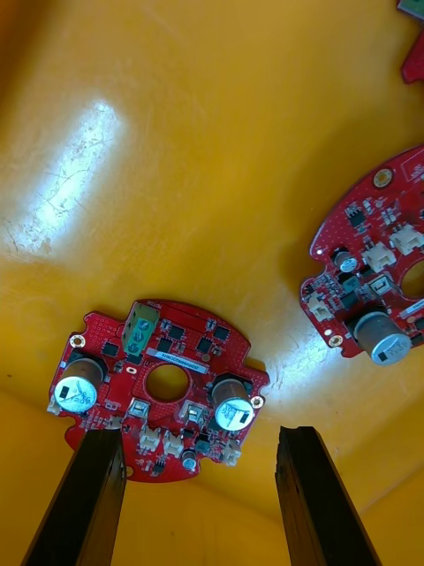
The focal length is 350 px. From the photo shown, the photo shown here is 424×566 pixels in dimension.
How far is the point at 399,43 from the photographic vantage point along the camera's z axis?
112 millimetres

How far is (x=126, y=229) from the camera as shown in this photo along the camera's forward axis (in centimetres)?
13.2

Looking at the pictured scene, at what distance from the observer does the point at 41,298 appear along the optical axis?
142 mm

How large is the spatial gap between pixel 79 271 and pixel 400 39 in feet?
0.46

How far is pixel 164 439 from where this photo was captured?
6.17 inches

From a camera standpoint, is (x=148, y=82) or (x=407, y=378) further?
(x=407, y=378)

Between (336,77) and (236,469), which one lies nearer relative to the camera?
(336,77)

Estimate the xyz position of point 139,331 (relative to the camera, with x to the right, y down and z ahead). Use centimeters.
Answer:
(-2.4, 2.1, 13.1)

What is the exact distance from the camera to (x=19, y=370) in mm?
157

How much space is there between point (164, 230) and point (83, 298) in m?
0.04

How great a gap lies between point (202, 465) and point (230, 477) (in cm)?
1.9

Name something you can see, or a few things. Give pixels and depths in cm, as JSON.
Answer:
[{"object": "round red circuit board", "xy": [190, 340], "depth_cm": 14.9}]

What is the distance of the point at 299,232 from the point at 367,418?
0.11 m

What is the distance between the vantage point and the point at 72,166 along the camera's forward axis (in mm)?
123

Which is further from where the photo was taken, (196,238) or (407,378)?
(407,378)

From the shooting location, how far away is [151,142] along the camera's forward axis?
0.396 ft

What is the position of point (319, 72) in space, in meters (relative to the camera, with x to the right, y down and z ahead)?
(0.038, -0.067, 0.114)

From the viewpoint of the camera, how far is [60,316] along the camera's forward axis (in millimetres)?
146
